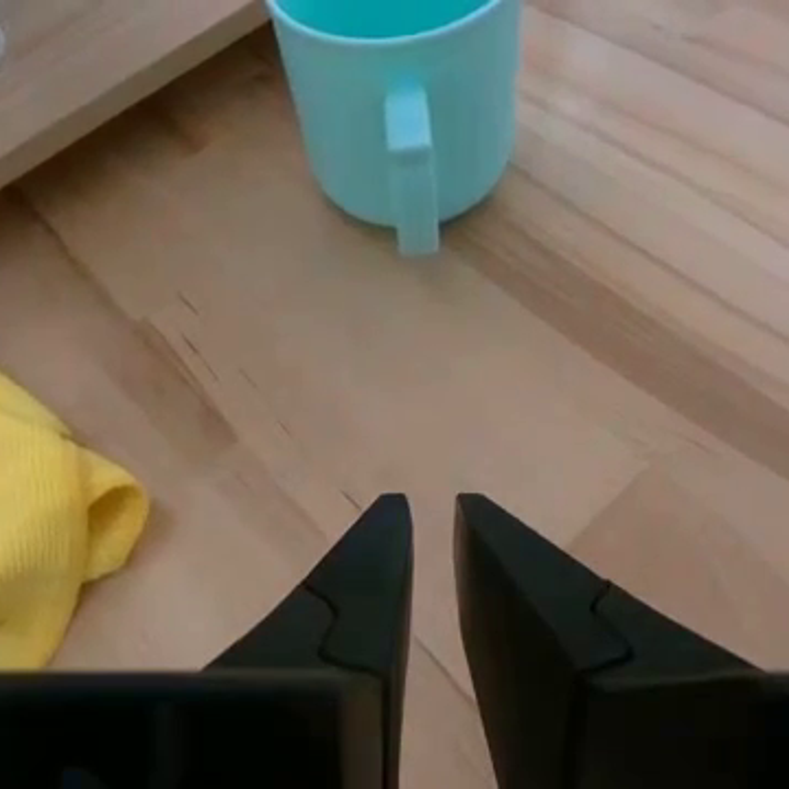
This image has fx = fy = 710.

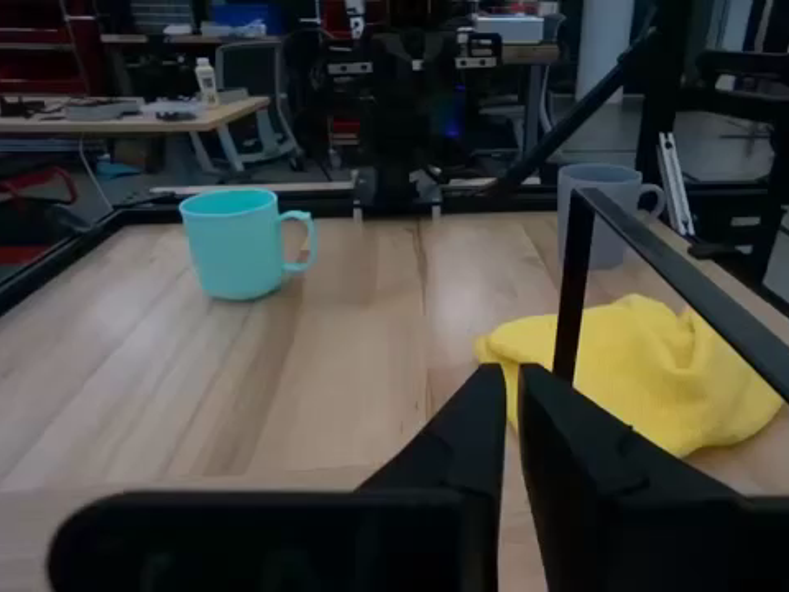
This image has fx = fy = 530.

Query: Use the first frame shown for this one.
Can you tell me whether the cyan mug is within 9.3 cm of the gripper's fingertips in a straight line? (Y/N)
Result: N
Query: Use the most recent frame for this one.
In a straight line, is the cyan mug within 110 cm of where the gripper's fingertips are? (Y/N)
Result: Y
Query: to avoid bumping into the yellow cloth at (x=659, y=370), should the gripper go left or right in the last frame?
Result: left
